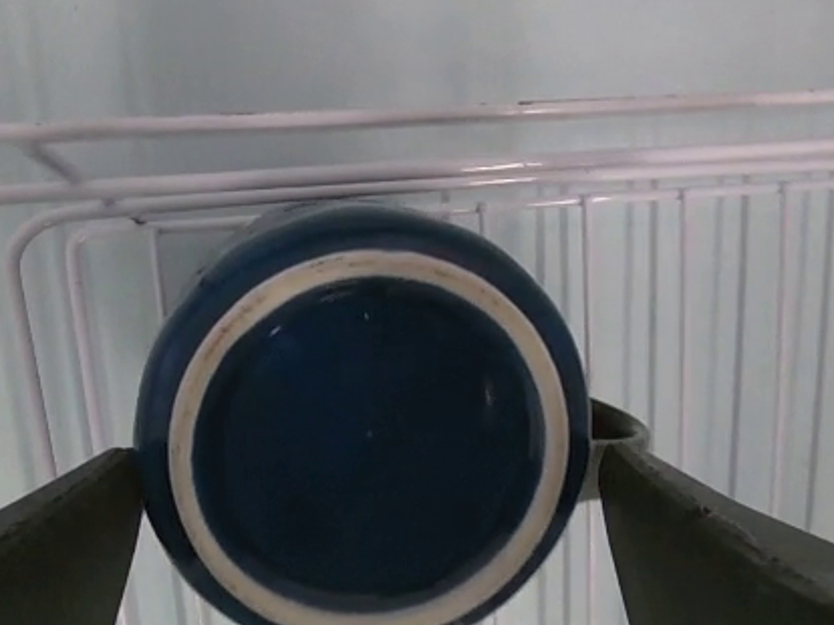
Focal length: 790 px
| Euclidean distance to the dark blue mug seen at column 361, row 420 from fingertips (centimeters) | 1.6 |
